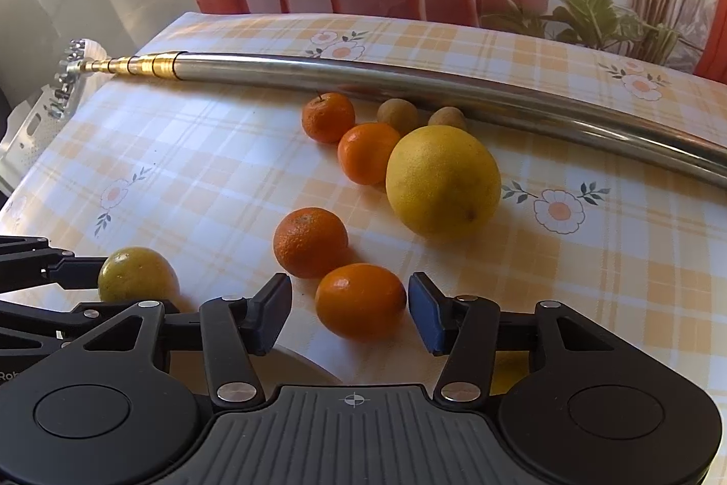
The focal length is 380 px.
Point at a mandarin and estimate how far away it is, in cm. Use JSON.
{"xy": [309, 238], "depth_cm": 17.7}
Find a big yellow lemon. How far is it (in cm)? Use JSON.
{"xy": [442, 183], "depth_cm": 15.9}
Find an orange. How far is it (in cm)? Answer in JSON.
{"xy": [360, 301], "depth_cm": 15.2}
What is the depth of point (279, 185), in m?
0.238
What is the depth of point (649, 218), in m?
0.172
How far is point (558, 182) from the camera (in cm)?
20.1
